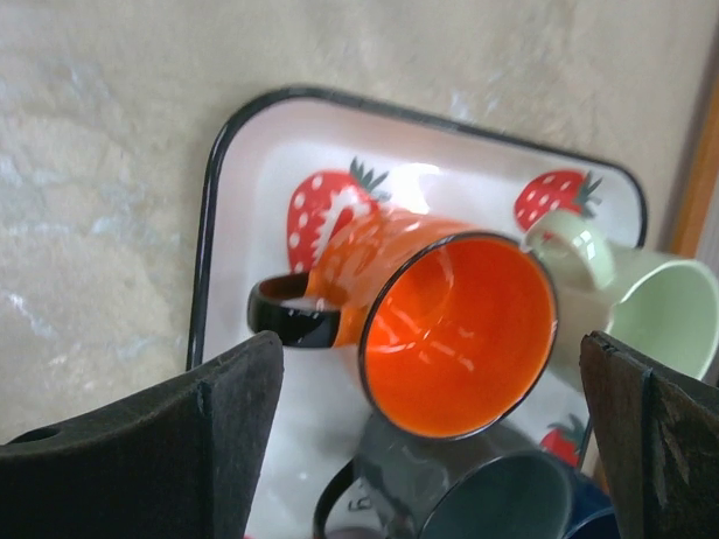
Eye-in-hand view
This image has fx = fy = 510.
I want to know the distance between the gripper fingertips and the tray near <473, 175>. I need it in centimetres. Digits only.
14.9
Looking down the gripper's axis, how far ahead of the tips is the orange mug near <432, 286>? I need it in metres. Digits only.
0.091
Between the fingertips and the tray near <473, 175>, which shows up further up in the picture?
the tray near <473, 175>
